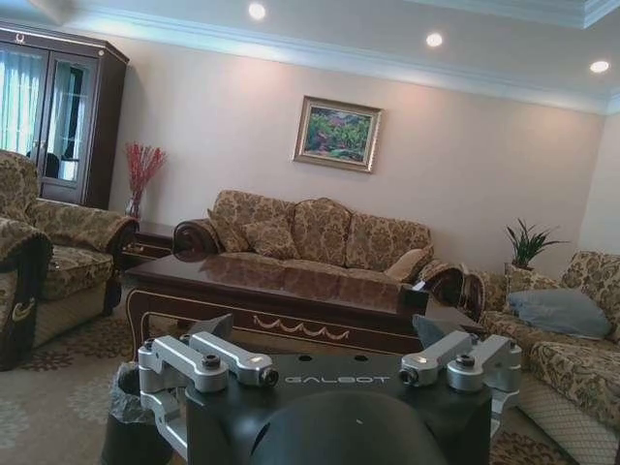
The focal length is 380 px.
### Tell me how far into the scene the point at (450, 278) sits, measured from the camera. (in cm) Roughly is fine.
The range from the camera to the point at (450, 278) is 291 centimetres.

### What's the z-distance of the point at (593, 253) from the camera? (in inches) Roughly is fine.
The point at (593, 253) sits 99 inches from the camera.

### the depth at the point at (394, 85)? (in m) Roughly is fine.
In camera coordinates, the point at (394, 85) has a depth of 3.72 metres.

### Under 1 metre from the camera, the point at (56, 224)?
No.

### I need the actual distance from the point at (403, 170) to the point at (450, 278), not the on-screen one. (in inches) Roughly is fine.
The actual distance between the point at (403, 170) and the point at (450, 278) is close to 52 inches.

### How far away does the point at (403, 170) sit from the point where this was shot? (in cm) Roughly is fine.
The distance between the lens and the point at (403, 170) is 377 centimetres.

